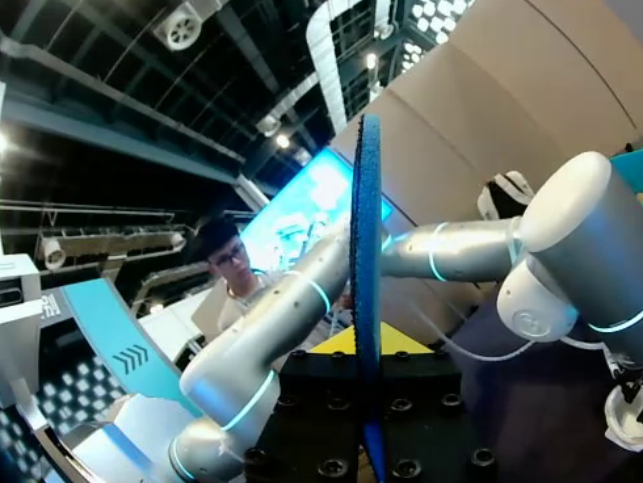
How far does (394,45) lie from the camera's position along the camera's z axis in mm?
4999

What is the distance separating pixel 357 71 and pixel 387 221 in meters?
5.071

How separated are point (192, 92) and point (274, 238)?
4089 mm

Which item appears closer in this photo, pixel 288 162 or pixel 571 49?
pixel 571 49

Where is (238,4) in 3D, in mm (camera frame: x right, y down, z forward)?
(-1505, -3518, 2940)

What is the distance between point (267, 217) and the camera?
6.154 feet

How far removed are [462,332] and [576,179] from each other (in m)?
0.869

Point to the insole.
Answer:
[366,215]

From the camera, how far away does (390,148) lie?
6.344ft

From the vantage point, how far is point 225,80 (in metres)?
4.486

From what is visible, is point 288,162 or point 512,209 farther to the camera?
point 288,162

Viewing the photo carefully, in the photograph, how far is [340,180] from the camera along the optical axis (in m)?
1.857

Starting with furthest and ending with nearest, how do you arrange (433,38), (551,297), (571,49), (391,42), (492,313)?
(391,42) → (433,38) → (571,49) → (492,313) → (551,297)

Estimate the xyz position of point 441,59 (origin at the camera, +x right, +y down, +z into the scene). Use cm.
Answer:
(93.2, -150.7, 176.1)

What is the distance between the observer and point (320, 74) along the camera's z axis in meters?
5.135

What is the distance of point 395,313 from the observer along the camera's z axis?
2032 millimetres

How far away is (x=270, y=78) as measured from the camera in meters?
4.871

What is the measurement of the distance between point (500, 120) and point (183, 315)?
13.435ft
